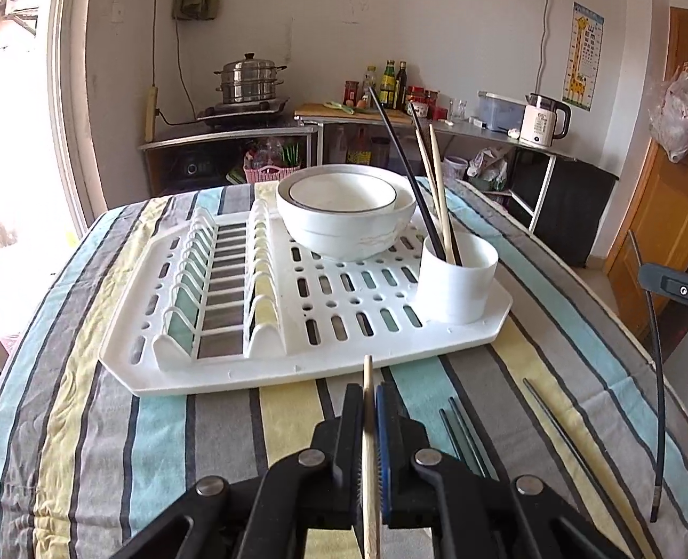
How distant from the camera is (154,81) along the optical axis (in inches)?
40.18

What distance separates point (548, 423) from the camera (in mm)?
206

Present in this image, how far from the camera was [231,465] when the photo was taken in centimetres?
18.1

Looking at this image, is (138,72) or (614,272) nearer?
(138,72)

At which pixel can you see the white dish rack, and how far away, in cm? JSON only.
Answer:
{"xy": [222, 368], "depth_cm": 23.1}

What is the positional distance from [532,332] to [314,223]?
24.1 cm

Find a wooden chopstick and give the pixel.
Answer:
(370, 501)

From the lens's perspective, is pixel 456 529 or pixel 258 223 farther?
pixel 258 223

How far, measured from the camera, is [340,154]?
148.2cm

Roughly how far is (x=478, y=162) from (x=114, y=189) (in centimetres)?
159.4

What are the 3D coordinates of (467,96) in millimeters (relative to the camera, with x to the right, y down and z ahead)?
(605, -949, 1405)

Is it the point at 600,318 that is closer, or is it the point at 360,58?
the point at 600,318

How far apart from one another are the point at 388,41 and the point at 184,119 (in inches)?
41.47

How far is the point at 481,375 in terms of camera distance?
0.811 feet

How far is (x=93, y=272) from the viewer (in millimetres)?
352

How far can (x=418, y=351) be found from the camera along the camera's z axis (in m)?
0.246

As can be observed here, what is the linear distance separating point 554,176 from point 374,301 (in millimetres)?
1709

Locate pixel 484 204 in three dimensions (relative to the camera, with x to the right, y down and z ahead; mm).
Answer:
(252, -142, 551)

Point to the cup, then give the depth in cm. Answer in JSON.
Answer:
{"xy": [458, 282], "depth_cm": 25.5}

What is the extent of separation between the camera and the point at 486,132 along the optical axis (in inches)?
49.02
